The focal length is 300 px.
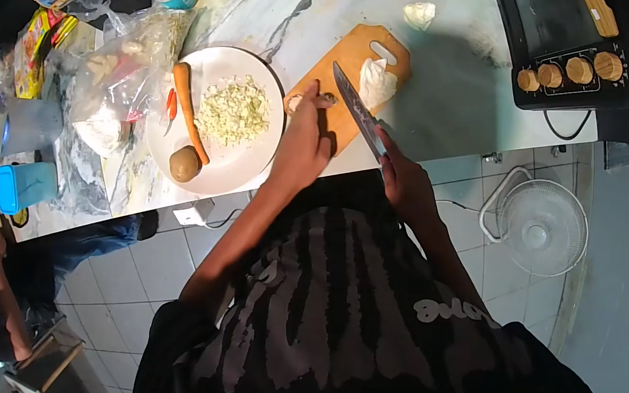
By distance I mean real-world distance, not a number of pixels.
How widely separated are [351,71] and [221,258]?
0.365 metres

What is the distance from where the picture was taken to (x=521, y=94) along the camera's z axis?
0.458 meters

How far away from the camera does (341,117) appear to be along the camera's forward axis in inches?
19.27

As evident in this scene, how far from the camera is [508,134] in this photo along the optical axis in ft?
1.659

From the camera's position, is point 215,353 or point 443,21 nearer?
point 215,353

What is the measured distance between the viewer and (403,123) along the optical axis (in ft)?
1.647

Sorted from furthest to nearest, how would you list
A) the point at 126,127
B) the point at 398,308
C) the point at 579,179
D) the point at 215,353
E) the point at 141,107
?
the point at 579,179 > the point at 126,127 > the point at 141,107 > the point at 398,308 > the point at 215,353

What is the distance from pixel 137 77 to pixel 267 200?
0.994 feet

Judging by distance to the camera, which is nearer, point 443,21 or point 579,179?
point 443,21

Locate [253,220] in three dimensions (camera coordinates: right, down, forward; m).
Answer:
(-0.089, 0.034, 0.426)

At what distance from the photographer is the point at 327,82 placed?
18.76 inches

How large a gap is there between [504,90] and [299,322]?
57.4 cm

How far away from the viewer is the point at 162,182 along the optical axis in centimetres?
51.3

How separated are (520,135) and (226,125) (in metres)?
0.576

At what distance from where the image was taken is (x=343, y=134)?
493mm

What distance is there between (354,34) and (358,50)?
0.030m

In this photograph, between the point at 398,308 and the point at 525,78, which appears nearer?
the point at 398,308

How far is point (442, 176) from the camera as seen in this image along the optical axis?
54.79 inches

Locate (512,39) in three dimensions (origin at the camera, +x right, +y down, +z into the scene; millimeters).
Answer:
(386, -327, 441)

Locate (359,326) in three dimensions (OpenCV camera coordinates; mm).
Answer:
(35, 107, 227)

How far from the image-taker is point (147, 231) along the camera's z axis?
4.204 ft

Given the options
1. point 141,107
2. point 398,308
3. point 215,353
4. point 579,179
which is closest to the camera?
point 215,353

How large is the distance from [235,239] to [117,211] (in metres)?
0.314
